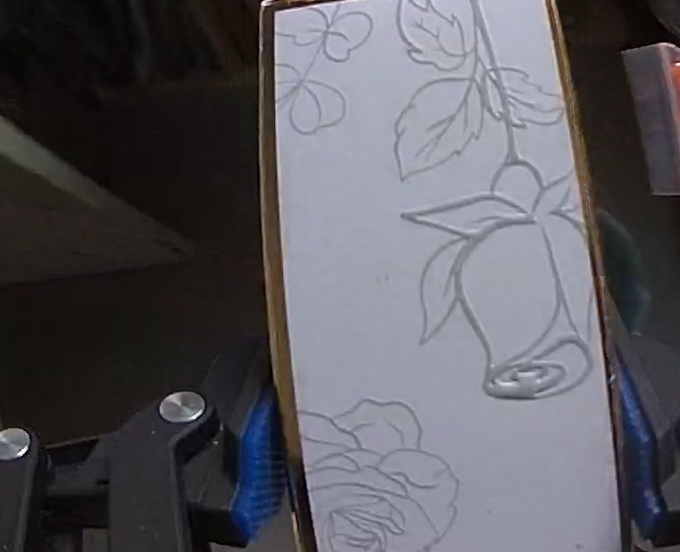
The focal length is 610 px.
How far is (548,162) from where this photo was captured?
7.7cm

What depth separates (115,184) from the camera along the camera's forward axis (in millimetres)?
945

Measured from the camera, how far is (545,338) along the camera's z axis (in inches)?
3.00

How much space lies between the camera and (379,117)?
0.080m

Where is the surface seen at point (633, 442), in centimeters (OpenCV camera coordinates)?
(3.9, 2.5, 7.4)

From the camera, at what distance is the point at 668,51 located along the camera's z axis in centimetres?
15.3

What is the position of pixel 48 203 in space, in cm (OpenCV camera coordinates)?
(-28.1, -5.5, 53.2)

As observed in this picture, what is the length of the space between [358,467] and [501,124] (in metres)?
0.051

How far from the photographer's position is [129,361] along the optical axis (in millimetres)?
908

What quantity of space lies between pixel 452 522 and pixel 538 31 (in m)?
0.070

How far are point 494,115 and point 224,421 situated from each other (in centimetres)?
5.7

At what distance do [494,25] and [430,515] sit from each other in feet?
0.227

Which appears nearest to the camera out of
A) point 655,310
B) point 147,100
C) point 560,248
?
point 560,248

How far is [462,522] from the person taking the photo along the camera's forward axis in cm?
7.6

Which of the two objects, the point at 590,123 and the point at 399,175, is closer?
the point at 399,175

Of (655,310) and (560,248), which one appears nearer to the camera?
(560,248)

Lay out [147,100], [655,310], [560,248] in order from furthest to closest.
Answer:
[147,100] > [655,310] > [560,248]

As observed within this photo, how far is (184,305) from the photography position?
0.917m

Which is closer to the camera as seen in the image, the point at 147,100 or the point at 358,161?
the point at 358,161

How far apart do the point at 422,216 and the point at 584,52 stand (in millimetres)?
1003

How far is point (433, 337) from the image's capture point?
0.257ft

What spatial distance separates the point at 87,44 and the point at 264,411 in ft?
2.849

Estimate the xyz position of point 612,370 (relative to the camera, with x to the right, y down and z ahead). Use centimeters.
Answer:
(3.6, 1.4, 7.6)
